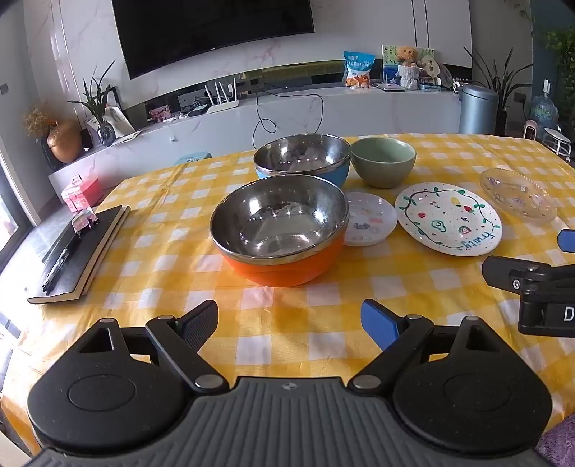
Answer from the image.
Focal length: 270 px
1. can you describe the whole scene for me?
a light wooden table holds some bowls and plates, with a dark notebook or folder off to the left. behind it is a pale ledge with a blue packet, a small plush toy and some plants, and a big dark screen is above. black gripper parts show along the bottom and right edges.
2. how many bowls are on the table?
there are three bowls on the table.
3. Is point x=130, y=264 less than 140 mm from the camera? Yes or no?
no
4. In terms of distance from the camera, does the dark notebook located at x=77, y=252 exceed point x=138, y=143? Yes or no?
no
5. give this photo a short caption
bowls and plates on a wooden table
